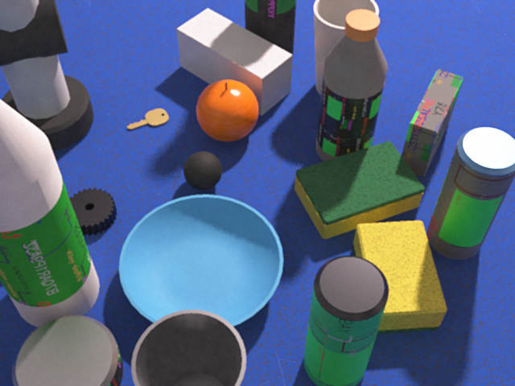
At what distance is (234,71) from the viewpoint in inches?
29.05

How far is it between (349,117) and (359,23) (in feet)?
0.319

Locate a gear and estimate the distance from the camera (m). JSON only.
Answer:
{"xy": [93, 210], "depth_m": 0.652}

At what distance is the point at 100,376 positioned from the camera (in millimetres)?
524

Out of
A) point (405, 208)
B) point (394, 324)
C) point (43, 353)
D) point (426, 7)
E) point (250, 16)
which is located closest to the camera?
point (43, 353)

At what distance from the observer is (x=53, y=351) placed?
1.764 ft

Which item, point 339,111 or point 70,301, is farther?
point 339,111

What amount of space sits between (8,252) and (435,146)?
17.10 inches

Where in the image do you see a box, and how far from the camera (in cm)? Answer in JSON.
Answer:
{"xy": [234, 57], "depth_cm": 73.2}

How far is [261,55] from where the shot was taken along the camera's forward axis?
28.91 inches

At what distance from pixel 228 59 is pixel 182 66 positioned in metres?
0.096

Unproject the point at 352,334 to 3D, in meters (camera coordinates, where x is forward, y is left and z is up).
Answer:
(0.467, -0.067, -0.100)

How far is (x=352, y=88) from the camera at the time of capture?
61.7cm

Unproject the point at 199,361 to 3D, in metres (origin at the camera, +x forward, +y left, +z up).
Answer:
(0.546, 0.048, -0.139)

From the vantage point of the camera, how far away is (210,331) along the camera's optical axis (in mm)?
513

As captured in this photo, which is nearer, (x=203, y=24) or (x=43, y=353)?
(x=43, y=353)

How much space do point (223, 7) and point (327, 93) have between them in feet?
1.006

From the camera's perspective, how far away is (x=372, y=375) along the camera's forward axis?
0.562 metres

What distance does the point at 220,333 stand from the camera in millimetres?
507
